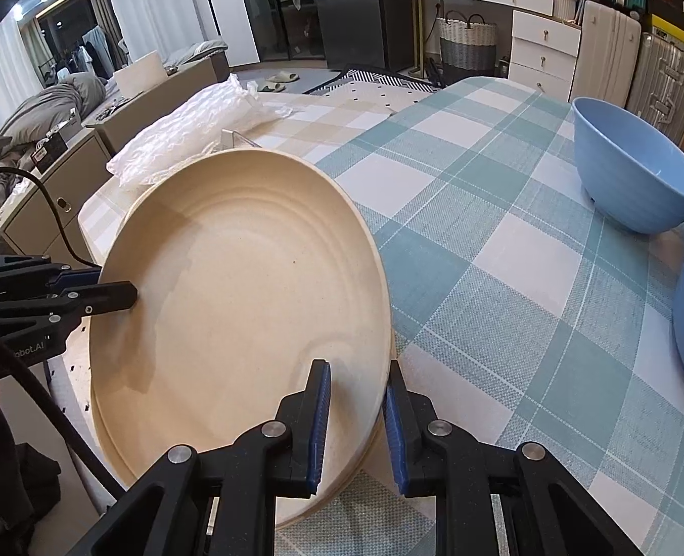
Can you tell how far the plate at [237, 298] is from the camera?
17.1cm
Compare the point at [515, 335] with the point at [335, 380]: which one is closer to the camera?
The point at [335, 380]
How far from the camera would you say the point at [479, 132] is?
31.9cm
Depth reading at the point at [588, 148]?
19.5cm
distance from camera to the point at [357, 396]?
12.4cm
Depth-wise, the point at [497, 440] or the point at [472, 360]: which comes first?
The point at [497, 440]
